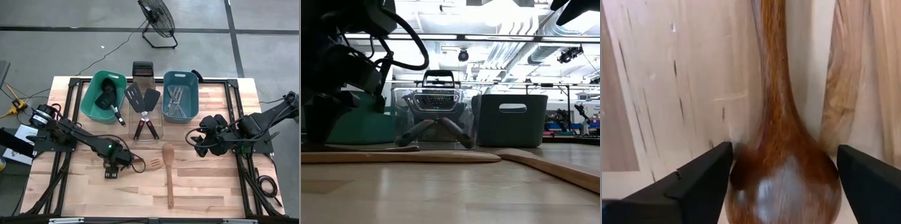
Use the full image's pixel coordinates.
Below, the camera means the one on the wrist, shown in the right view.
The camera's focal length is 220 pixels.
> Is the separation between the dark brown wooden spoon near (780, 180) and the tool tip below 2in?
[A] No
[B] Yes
B
